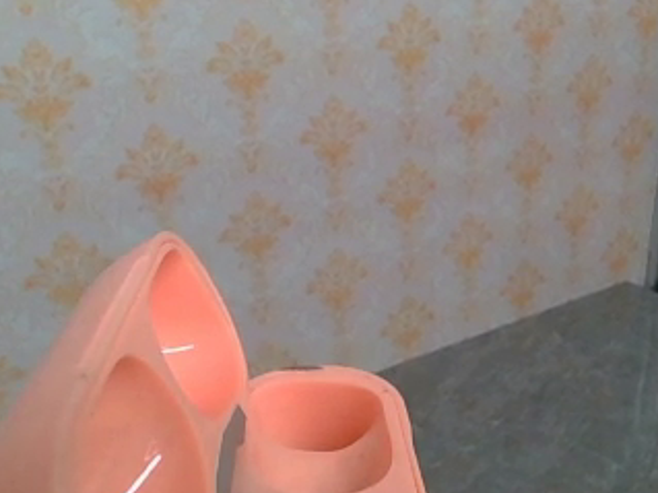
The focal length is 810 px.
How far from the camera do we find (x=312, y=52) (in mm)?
597

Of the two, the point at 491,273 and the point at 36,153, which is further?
the point at 491,273

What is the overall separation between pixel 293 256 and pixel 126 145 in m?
0.17

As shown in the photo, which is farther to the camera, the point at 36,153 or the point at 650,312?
the point at 650,312

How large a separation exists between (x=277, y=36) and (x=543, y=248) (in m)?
0.37

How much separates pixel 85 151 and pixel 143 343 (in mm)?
477

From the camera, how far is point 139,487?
68mm

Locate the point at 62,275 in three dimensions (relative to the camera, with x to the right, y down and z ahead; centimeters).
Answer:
(-17.9, 2.0, 54.3)

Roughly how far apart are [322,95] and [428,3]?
115 millimetres

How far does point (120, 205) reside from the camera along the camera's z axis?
1.808 ft

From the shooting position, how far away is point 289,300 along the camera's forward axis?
0.65 m

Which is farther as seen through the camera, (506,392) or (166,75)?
(506,392)

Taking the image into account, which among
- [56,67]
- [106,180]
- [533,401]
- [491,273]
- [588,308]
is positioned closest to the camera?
[56,67]

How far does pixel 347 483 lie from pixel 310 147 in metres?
0.54

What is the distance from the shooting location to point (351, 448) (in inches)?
3.71

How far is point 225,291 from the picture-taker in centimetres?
61.9

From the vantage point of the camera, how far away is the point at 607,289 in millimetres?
868

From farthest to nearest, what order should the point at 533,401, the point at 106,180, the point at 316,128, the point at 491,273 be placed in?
the point at 491,273, the point at 533,401, the point at 316,128, the point at 106,180

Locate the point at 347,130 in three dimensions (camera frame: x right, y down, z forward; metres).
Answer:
(0.014, -0.089, 0.634)

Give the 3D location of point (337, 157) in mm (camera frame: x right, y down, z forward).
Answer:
(6, -69, 637)

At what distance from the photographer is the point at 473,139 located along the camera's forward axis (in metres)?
0.71

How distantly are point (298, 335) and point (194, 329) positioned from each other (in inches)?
22.63

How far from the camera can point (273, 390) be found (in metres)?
0.10
